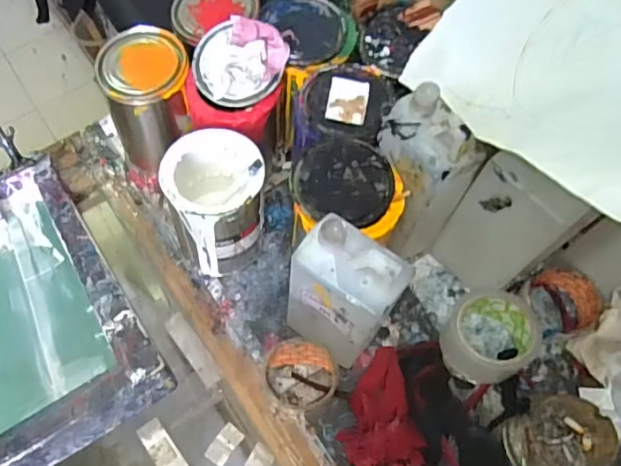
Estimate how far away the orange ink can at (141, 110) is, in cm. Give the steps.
Edge pixels: (104, 43), (156, 176)
Real size ≈ 18.5 cm
Size in pixels = sqrt((156 - 104)^2 + (176 - 43)^2) = 143 px
Focal length ≈ 520 px
Distance = focal length * real size / size in pixels = 520 * 18.5 / 143 = 67.3 cm
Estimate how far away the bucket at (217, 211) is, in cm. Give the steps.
Edge pixels: (212, 128), (212, 277)
Real size ≈ 18.0 cm
Size in pixels = 277 - 128 = 149 px
Distance = focal length * real size / size in pixels = 520 * 18.0 / 149 = 62.8 cm
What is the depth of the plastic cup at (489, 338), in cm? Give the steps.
Edge pixels: (439, 338), (542, 338)
Real size ≈ 11.8 cm
Size in pixels = 542 - 439 = 103 px
Distance = focal length * real size / size in pixels = 520 * 11.8 / 103 = 59.6 cm
